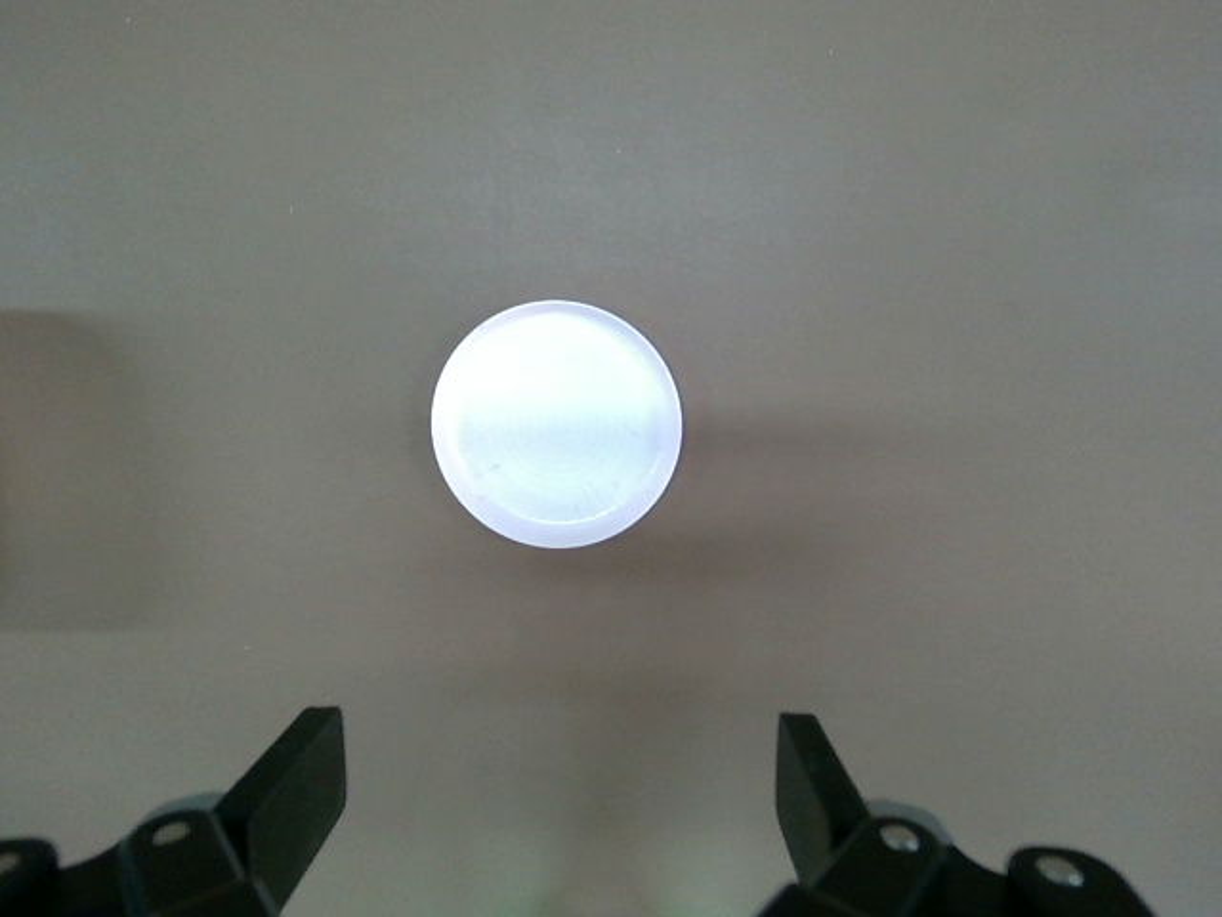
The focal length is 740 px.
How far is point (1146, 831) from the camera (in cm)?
62.0
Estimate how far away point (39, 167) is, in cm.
52.7
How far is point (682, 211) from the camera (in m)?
0.53
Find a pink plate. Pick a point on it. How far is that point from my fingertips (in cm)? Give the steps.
Where the fingertips would meet: pixel (567, 730), depth: about 16.4 cm
Pink plate: pixel (558, 423), depth: about 55.5 cm
Forward = object depth - fingertip depth = 55.5 - 16.4 = 39.1 cm
Right of the fingertips: about -3.2 cm
Down from the fingertips: about -8.8 cm
Distance = sqrt(forward^2 + right^2 + down^2) = sqrt(39.1^2 + (-3.2)^2 + (-8.8)^2) = 40.2 cm
